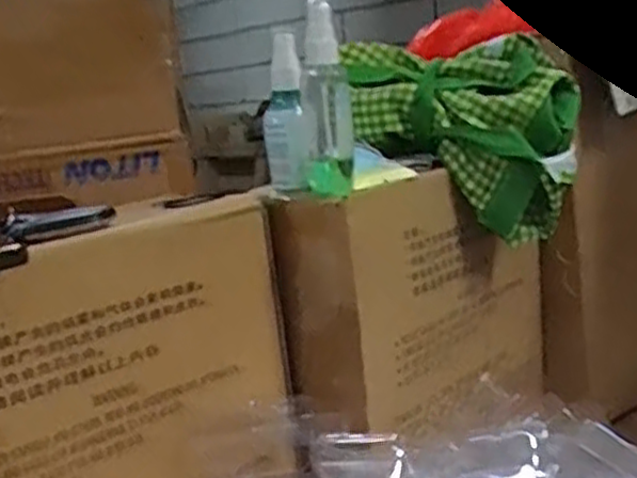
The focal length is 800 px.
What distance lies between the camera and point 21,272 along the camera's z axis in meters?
0.475

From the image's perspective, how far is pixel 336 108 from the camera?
1.967ft

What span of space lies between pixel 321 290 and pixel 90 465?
201 mm

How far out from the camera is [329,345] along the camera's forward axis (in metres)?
0.599

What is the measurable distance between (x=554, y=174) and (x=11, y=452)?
436 mm

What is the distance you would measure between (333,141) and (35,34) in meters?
0.341

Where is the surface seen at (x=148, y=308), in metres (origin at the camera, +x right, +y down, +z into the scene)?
(-0.114, 0.047, 0.537)

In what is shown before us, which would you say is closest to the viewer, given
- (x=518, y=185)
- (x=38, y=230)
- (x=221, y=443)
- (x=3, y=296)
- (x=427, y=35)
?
(x=3, y=296)

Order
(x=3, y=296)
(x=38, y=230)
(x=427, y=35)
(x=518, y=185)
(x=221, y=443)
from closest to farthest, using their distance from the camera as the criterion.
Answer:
(x=3, y=296), (x=38, y=230), (x=221, y=443), (x=518, y=185), (x=427, y=35)

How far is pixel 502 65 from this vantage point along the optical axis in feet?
2.172

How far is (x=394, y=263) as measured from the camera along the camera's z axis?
60.7 cm

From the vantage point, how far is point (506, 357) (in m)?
0.754

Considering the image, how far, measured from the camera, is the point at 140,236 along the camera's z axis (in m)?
0.519

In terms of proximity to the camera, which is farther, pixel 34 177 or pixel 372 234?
pixel 34 177

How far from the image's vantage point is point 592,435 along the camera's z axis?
0.503m

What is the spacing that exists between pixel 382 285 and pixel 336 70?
0.161 meters

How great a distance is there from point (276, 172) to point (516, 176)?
191 mm

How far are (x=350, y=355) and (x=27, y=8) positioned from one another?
451 millimetres

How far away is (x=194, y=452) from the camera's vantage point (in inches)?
22.50

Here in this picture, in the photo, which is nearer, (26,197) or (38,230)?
(38,230)

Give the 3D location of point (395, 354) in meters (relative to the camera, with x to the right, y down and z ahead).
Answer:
(0.059, 0.089, 0.614)

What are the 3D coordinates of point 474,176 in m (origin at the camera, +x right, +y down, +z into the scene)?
(0.126, -0.050, 0.649)

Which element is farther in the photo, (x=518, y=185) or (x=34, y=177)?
(x=34, y=177)
